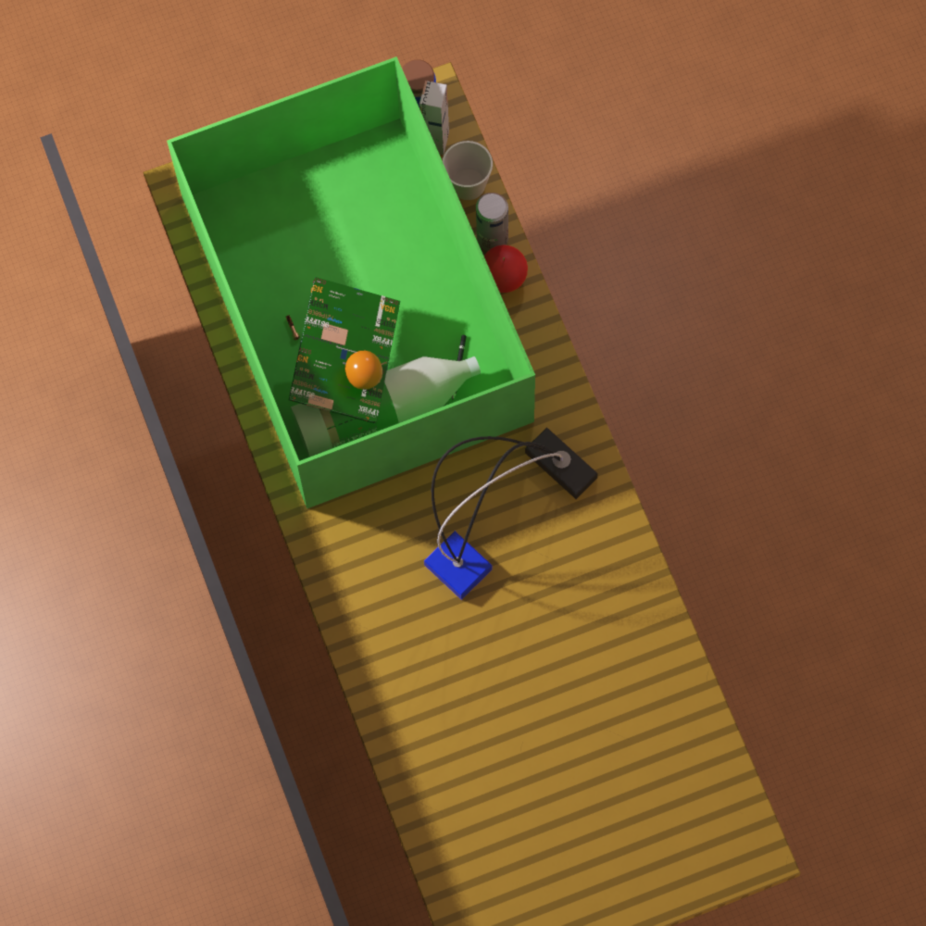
Looking at this photo, what's the depth of the box at pixel <435, 113>?
462cm

From where the camera stands, is the book at pixel <334, 341> or the point at <803, 135> closer?
The book at pixel <334, 341>

How much distance separates the camera from the cup at pixel <468, 168>?
475cm

